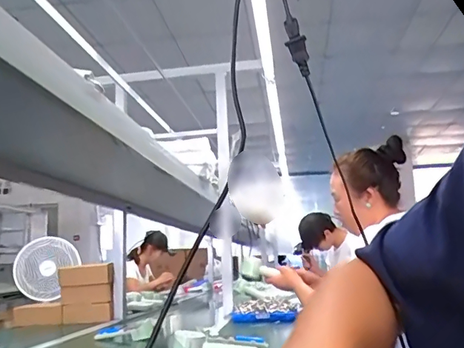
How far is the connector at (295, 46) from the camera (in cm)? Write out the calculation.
Edge pixels: (284, 22), (309, 73)
True size ≈ 7.4 cm
Size in pixels = √((309 - 284)² + (73 - 22)²) = 57 px
Focal length ≈ 460 px
Depth = focal length × true size / size in pixels = 460 × 7.4 / 57 = 59.7 cm
